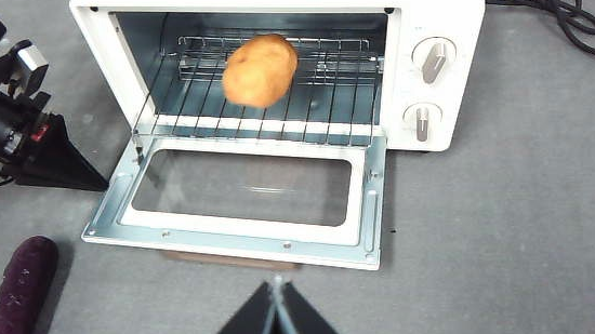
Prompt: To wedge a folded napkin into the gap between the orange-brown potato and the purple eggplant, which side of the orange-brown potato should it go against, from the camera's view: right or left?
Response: Left

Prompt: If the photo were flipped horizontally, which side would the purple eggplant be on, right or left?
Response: Right

